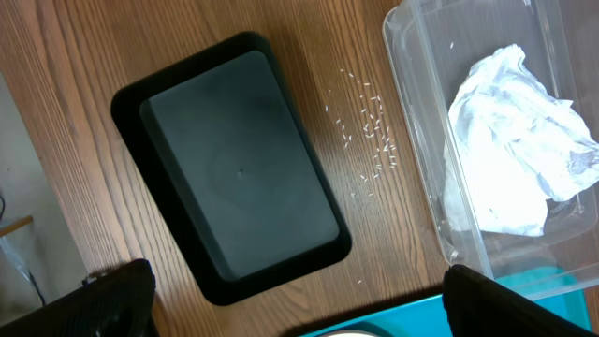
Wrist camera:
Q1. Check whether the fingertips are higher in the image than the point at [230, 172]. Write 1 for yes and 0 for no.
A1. 0

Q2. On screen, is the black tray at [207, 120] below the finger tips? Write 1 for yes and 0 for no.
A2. 0

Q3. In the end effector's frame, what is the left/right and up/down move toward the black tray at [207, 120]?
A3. 0.111m left, 0.035m down

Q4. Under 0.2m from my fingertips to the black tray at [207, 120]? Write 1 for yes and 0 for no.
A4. 0

